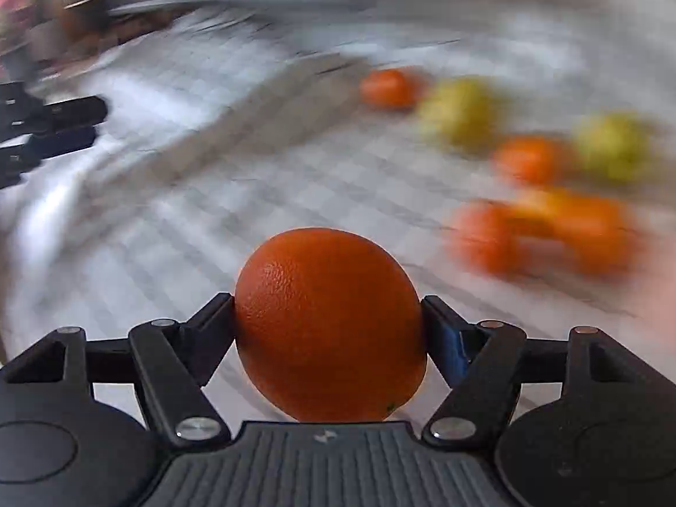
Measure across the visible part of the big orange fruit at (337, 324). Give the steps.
Actual span: about 5.2 cm
Edges: (237, 328), (422, 321)
Apparent span = sqrt((422 - 237)^2 + (328 - 321)^2) = 185 px
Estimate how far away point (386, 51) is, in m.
0.462
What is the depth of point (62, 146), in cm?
18.5
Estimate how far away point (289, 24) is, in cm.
59.8
